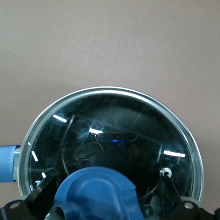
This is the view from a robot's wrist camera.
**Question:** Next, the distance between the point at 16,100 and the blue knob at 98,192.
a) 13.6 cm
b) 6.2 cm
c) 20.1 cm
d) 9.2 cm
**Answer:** c

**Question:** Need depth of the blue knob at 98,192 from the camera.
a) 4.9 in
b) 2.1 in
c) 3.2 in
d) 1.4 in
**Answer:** a

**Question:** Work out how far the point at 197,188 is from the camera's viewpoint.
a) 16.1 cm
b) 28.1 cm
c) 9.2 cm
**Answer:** a

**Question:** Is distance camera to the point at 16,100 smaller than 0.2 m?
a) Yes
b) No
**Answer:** b

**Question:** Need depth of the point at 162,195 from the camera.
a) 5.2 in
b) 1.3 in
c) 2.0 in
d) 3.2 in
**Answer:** a

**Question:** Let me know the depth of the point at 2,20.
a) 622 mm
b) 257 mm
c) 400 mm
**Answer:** b

